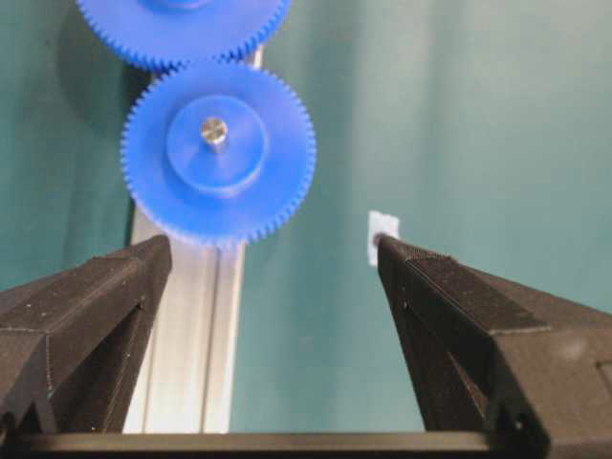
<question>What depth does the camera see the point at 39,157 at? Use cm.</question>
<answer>Close to 35.8 cm.</answer>
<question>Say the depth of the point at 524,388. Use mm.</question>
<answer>About 90 mm.</answer>
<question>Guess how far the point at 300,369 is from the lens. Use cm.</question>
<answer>It's 33.3 cm away.</answer>
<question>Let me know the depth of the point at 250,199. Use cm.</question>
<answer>Approximately 30.1 cm.</answer>
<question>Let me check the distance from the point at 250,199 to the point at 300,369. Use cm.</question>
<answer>10.0 cm or so.</answer>
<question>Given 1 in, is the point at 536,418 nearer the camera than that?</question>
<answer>No</answer>
